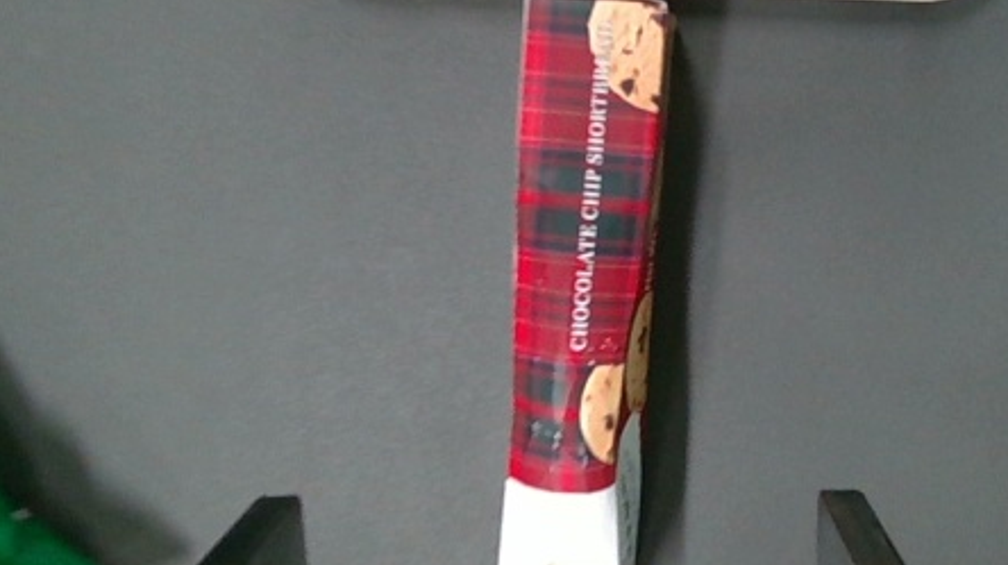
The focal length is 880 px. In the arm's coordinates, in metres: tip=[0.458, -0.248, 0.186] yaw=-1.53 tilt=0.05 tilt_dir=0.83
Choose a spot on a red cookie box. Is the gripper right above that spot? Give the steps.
Red cookie box: at (586, 364)
Where the gripper would land: (587, 357)
Error right in the image ≈ 0.000 m
Error up in the image ≈ -0.002 m
Image right, in the arm's axes = (cos(yaw), sin(yaw)) = (cos(-1.53), sin(-1.53)) = (0.041, -0.999)
Image up, in the arm's axes = (-sin(yaw), cos(yaw)) = (0.999, 0.041)
Move = error right × image right + error up × image up = 0.000 × (0.041, -0.999) + (-0.002) × (0.999, 0.041) = (-0.002, 0.000) m
New position = tip + move = (0.458, -0.248) + (-0.002, 0.000) = (0.456, -0.248) m
Length of the move = √((-0.002)² + 0.000²) = 0.002 m
Lined up (within 0.02 m)? 0.002 < 0.02, so yes
